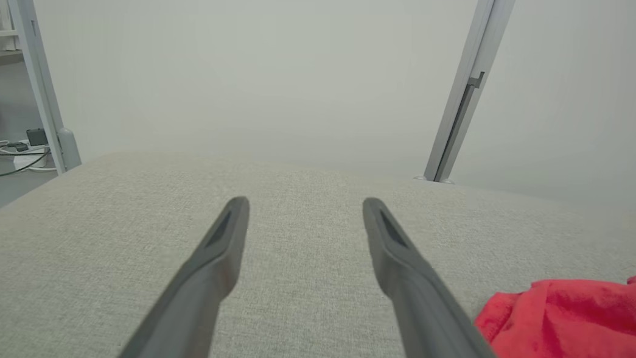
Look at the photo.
> 60 cm — is point (417, 139) closer than that to the camera? Yes or no?
no
> Report the depth value at point (316, 179).
The range from the camera to point (316, 179) is 42 cm.
> From the camera, how far is point (305, 352)?
Along the camera's viewing axis, point (305, 352) is 19 cm out.
> Is point (432, 136) in front of point (492, 268), as seen from the camera? Yes or no?
no
